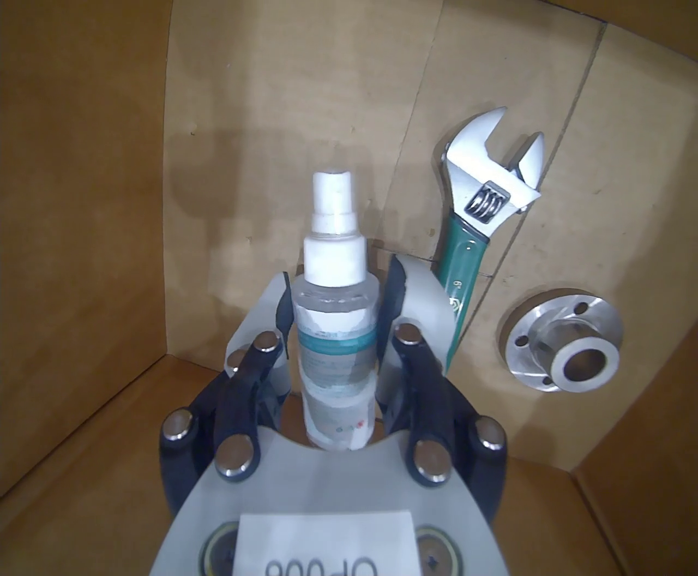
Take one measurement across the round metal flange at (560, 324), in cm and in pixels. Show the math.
Real size ≈ 4.6 cm
Endpoints: (559, 390), (561, 289)
Size in pixels = sqrt((561 - 559)^2 + (390 - 289)^2) = 101 px
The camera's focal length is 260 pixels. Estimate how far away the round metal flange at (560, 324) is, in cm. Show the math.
Depth = focal length * real size / size in pixels = 260 * 4.6 / 101 = 11.8 cm
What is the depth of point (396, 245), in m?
0.127
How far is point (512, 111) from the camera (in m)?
0.098
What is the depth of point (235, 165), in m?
0.124
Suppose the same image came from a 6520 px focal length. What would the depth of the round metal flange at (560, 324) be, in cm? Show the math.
Depth = focal length * real size / size in pixels = 6520 * 4.6 / 101 = 297.0 cm
